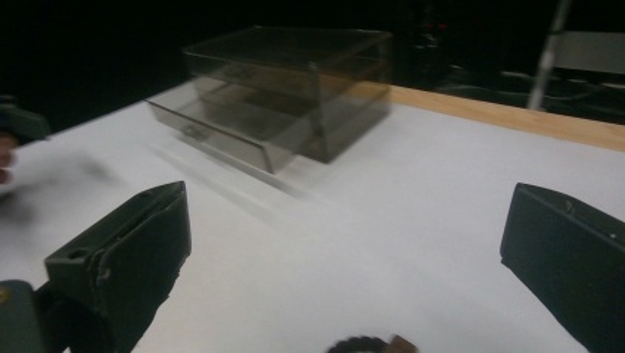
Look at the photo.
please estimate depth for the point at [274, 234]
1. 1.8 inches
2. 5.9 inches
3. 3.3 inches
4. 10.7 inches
4
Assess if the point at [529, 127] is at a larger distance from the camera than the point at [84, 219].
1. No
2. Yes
2
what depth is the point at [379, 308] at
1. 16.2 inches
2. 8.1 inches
2
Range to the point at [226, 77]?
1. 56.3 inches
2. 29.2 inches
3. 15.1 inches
3
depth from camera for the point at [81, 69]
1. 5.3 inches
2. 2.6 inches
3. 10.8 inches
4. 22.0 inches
4
